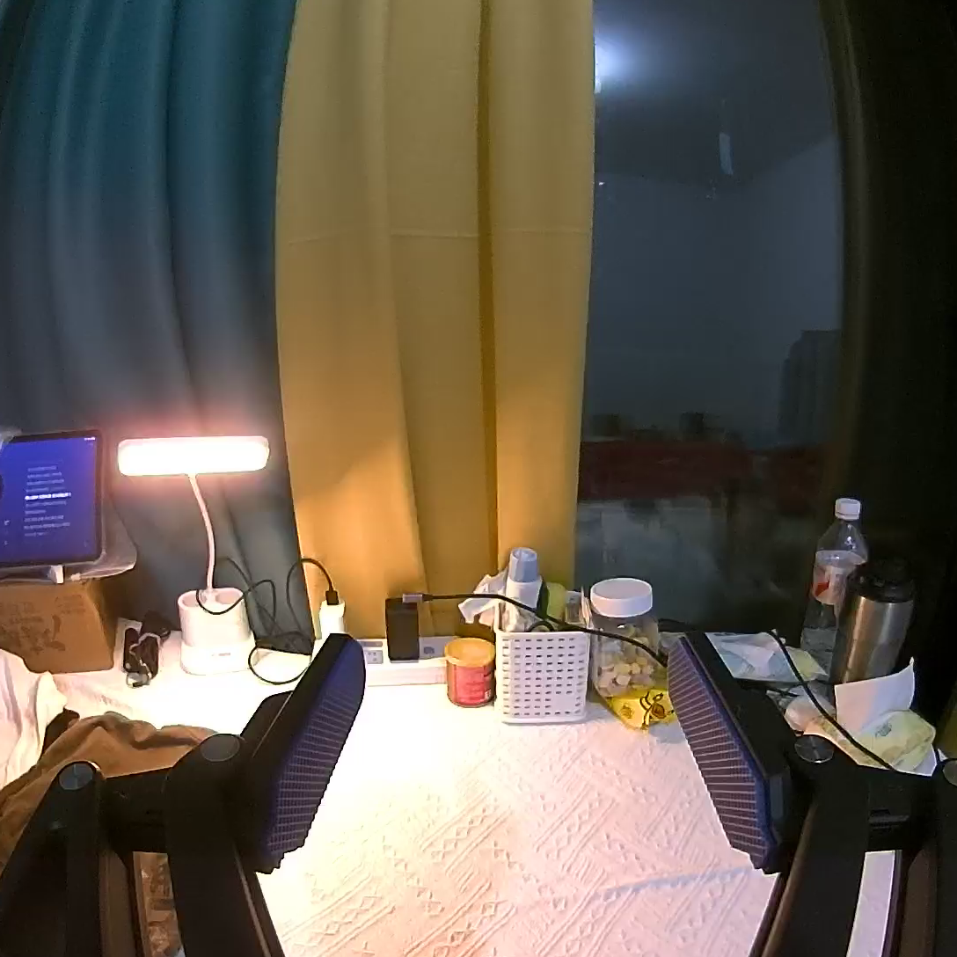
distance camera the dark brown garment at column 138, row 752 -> about 37 cm
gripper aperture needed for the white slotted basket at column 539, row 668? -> about 9 cm
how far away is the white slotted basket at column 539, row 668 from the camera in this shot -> about 52 cm
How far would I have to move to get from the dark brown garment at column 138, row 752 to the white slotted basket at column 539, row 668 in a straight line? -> about 41 cm
